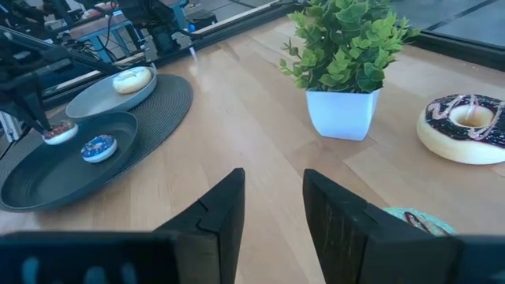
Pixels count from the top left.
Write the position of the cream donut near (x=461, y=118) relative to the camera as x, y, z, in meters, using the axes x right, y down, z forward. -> 0.201, -0.022, 0.243
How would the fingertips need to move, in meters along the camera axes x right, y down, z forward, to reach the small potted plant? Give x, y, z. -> 0.073, -0.107, 0.102
